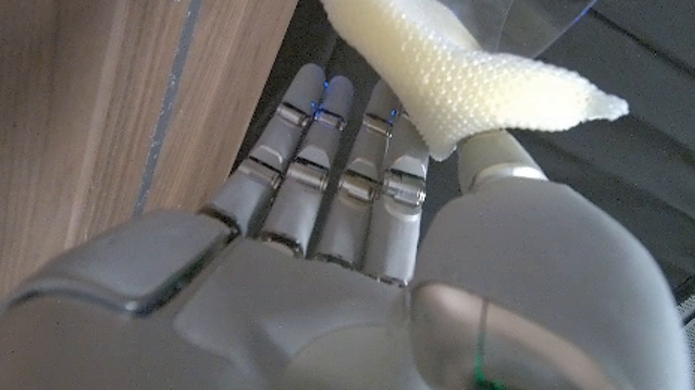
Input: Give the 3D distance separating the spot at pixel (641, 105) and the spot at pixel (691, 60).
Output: approximately 3.1 in
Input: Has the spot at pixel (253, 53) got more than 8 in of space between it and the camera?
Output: yes
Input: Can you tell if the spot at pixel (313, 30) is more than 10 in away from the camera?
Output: yes
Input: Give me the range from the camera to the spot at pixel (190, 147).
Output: approximately 16.9 in
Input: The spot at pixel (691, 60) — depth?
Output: approximately 18.2 in
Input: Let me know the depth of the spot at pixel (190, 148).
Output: approximately 17.0 in
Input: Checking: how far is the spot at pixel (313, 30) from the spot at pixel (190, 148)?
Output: approximately 10.1 in
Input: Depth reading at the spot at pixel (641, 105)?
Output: approximately 19.5 in
